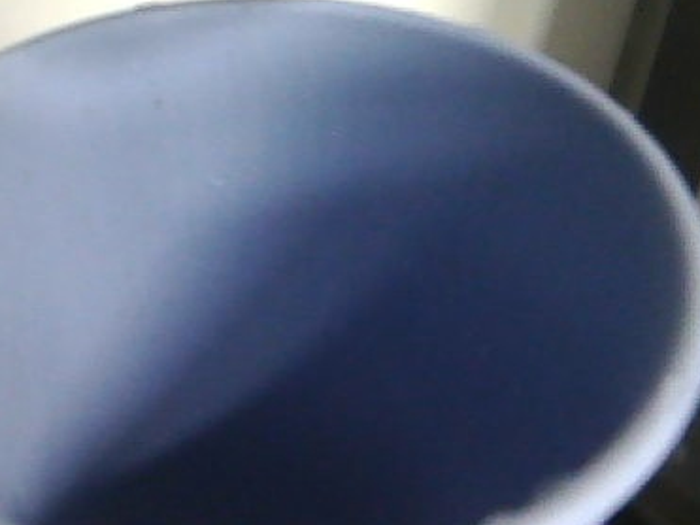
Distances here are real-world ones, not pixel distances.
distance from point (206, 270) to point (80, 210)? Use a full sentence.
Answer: Between point (206, 270) and point (80, 210), the distance is 0.024 m.
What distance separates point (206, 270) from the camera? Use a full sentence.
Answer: Measured from the camera, point (206, 270) is 0.141 m away.
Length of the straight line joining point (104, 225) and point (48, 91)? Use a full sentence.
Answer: From point (104, 225) to point (48, 91) it is 0.021 m.
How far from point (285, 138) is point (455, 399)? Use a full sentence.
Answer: From point (455, 399) to point (285, 138) it is 0.047 m.
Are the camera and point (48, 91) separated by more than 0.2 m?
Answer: no
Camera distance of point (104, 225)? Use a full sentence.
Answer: Relative to the camera, point (104, 225) sits at a depth of 0.127 m.
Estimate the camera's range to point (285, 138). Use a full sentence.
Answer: Measured from the camera, point (285, 138) is 0.140 m away.
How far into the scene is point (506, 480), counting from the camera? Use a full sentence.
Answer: The picture puts point (506, 480) at a depth of 0.131 m.
